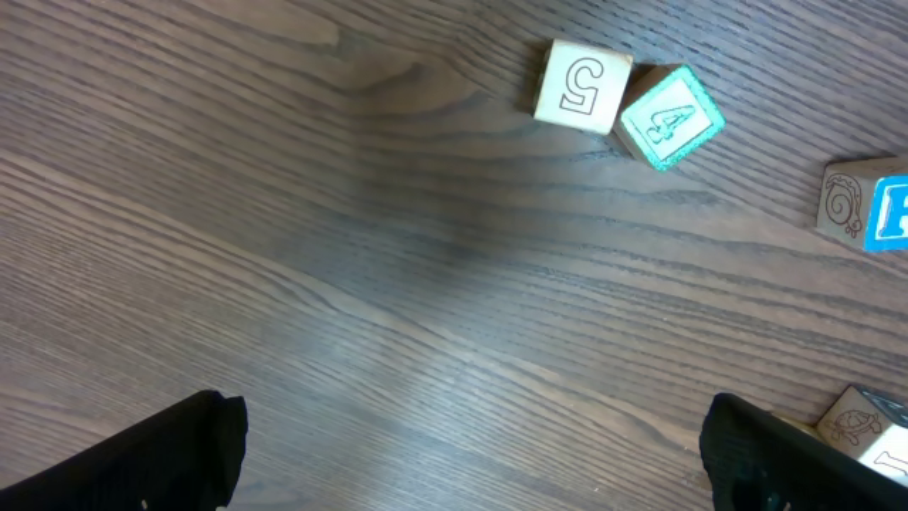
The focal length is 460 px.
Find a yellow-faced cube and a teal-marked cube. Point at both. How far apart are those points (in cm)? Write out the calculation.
Yellow-faced cube: at (588, 70), depth: about 17.2 cm
Teal-marked cube: at (670, 119), depth: about 17.4 cm
Gap in the image plane: about 3.7 cm
Depth gap = 17.4 - 17.2 = 0.2 cm
Total distance = sqrt(gap in the image plane^2 + depth gap^2) = sqrt(3.7^2 + 0.2^2) = 3.7 cm
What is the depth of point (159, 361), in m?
0.280
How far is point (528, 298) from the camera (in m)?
0.240
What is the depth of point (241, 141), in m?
0.226
